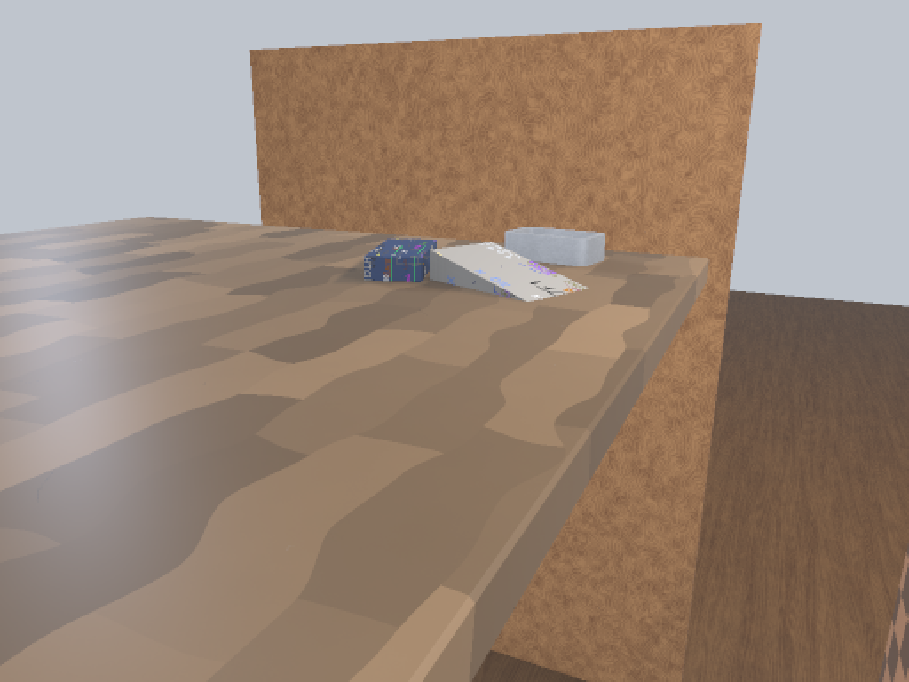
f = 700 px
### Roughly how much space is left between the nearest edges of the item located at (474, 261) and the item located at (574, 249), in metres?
0.067

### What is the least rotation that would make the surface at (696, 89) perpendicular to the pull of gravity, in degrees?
90

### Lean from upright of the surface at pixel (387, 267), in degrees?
1

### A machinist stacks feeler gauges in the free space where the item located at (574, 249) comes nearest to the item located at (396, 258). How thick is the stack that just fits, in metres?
0.080

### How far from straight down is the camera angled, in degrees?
74

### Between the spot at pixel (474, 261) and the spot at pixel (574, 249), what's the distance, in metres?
0.139

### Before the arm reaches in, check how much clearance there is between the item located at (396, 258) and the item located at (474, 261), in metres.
0.006

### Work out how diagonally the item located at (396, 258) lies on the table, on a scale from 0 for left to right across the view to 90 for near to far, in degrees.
84

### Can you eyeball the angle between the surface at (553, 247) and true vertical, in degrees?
1

